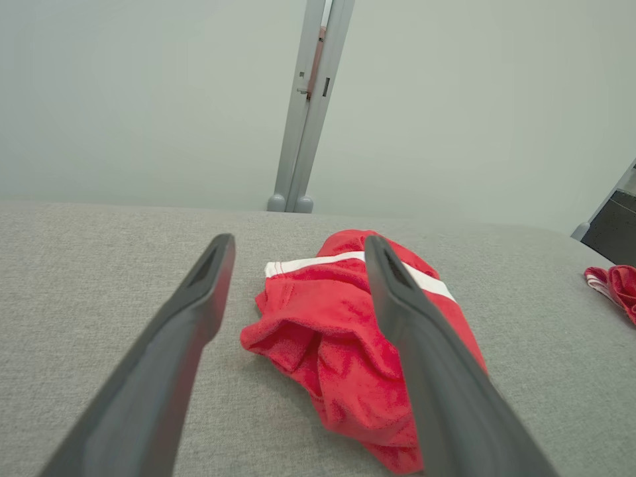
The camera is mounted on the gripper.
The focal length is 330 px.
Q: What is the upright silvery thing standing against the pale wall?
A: A metal post or frame
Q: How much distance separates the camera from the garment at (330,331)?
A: I'd estimate 7.2 in.
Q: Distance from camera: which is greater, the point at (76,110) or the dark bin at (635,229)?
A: The dark bin at (635,229) sits farther back.
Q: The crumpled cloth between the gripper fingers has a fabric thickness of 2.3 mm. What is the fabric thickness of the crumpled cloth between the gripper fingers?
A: 2.3 mm
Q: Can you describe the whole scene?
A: A crumpled red cloth with a white stripe lies on a grey textured surface, between two dark, blurry gripper fingers. Behind it is a pale wall with a metal post in front. At the right edge, part of another red and white cloth lies near a dark object.
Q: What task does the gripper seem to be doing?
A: It seems to be reaching down to pick up a piece of cloth from the grey surface.
